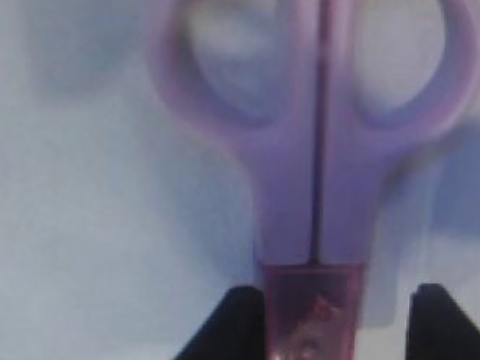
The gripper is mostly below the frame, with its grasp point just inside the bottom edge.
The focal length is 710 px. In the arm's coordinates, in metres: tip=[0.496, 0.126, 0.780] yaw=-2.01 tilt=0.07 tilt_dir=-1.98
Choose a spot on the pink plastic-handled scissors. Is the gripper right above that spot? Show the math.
Pink plastic-handled scissors: at (318, 161)
Going straight down, the gripper lands at: (336, 327)
Offset right in the picture ~ -0.004 m
Offset up in the picture ~ 0.031 m
Picture right, in the arm's axes = (cos(yaw), sin(yaw)) = (cos(-2.01), sin(-2.01)) = (-0.425, -0.905)
Picture up, in the arm's axes = (-sin(yaw), cos(yaw)) = (0.905, -0.425)
Move = offset right * picture right + offset up * picture up = -0.004 * (-0.425, -0.905) + 0.031 * (0.905, -0.425) = (0.030, -0.010) m
Target = tip + move = (0.496, 0.126) + (0.030, -0.010) = (0.526, 0.116) m
Distance to move = sqrt(0.030**2 + (-0.010)**2) = 0.032 m
Lined up (within 0.02 m)? 0.032 >= 0.02, so no
